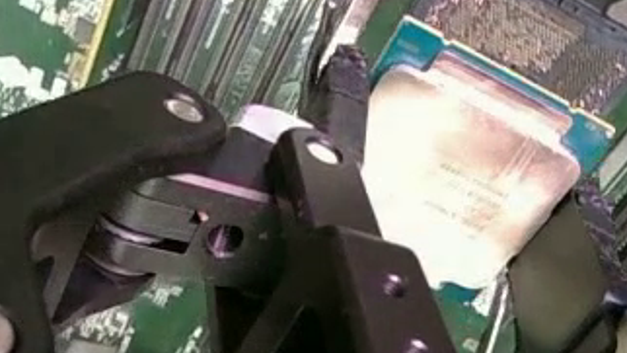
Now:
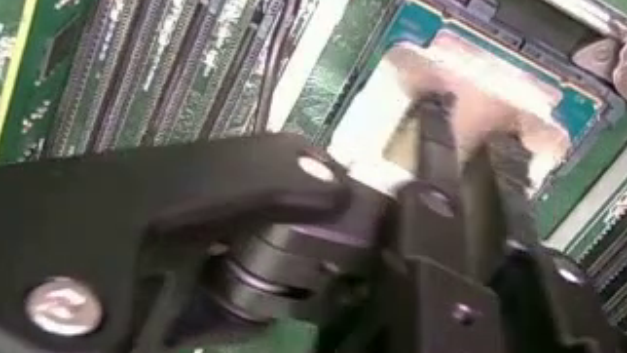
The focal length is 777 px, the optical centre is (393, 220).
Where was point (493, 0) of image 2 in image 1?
out of view
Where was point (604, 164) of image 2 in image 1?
out of view
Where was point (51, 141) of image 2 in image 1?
hidden
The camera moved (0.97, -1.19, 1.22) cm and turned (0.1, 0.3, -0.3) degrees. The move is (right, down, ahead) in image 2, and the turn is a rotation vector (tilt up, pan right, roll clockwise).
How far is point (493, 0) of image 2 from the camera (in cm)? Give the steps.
Same point in image 1: out of view, so can't triangulate
Depth ≈ 14.6 cm
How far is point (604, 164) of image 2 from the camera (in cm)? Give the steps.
Same point in image 1: out of view, so can't triangulate
Depth ≈ 16.8 cm
